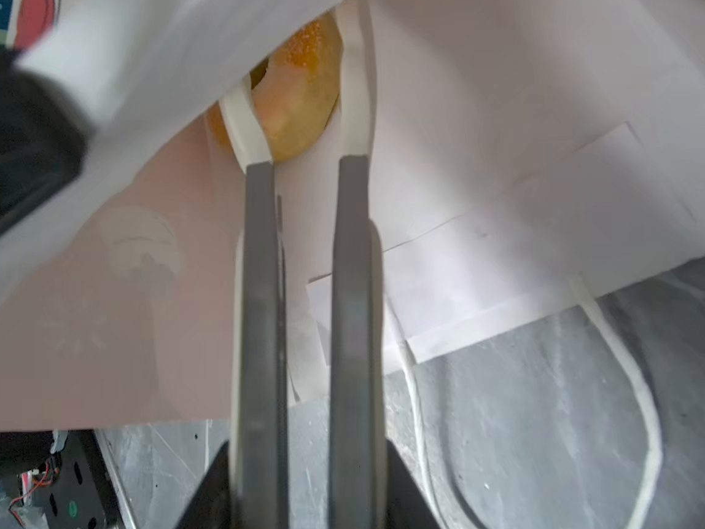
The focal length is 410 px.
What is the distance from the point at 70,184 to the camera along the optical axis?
0.167 ft

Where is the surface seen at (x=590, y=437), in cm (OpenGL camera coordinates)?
(9.1, -6.2, -18.0)

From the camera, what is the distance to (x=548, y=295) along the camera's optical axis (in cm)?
18.6

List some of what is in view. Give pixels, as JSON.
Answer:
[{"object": "seeded bagel", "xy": [294, 118]}]

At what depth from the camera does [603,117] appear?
17.7 centimetres

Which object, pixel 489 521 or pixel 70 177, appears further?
pixel 489 521

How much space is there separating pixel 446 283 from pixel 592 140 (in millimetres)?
81

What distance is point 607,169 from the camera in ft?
0.579

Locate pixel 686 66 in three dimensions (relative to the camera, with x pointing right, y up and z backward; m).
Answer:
(0.125, 0.071, -0.166)

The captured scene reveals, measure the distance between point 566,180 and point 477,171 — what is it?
3.5cm

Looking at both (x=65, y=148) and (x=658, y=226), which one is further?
(x=658, y=226)

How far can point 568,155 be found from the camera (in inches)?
7.16

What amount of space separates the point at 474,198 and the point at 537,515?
12.5 centimetres

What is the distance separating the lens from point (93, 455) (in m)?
0.309

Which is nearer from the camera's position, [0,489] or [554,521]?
[554,521]

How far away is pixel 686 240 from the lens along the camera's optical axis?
168 mm

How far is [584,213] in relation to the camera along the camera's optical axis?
0.591 ft

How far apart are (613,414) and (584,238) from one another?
0.209ft
